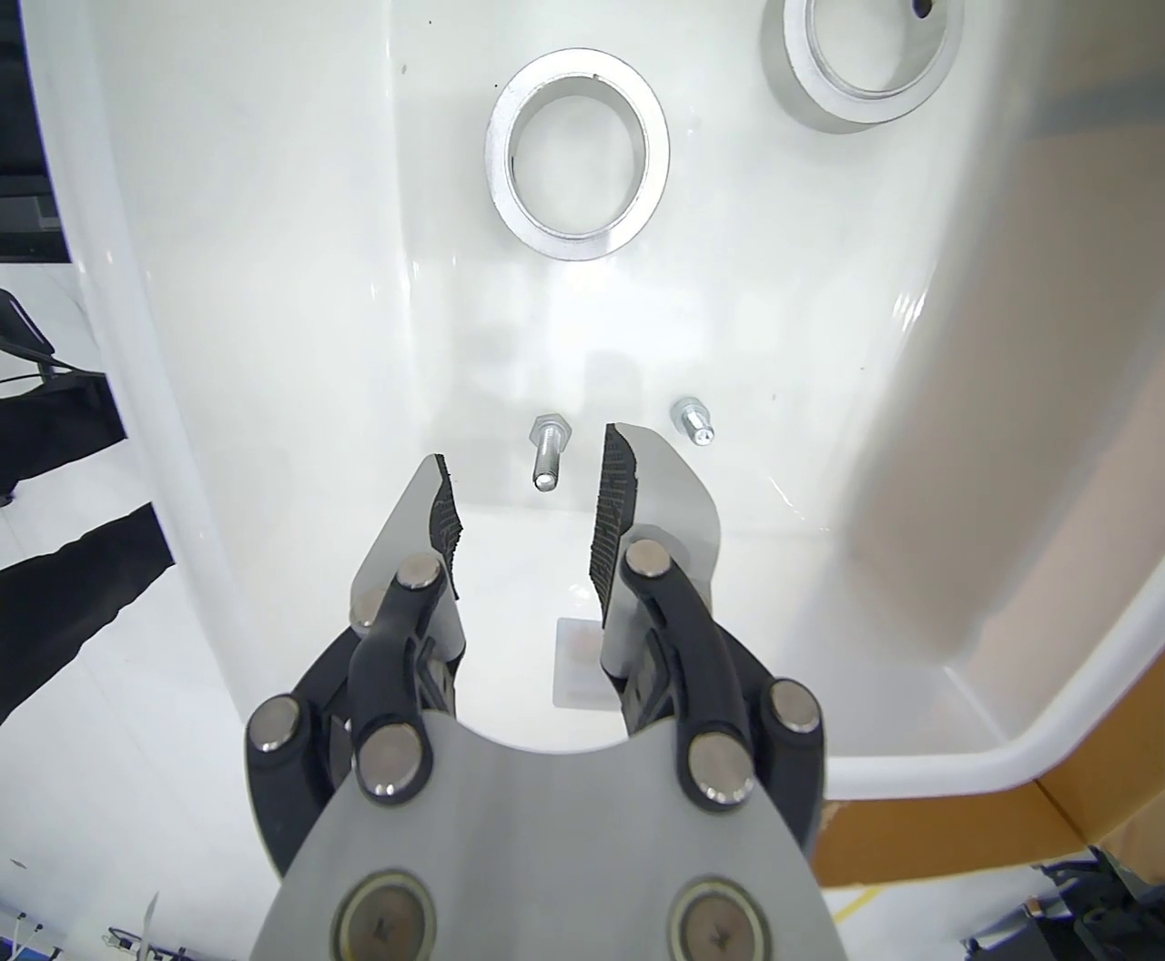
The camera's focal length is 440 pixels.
Prompt: More than 5 in wide: is that true of the round metal hub located at <596, 75>?
Response: no

Prompt: Compute the depth of the round metal hub located at <596, 75> in camera coordinates.
Response: 4.3 in

Prompt: Compute the depth of the bolt located at <689, 415> in camera coordinates.
Response: 6.0 in

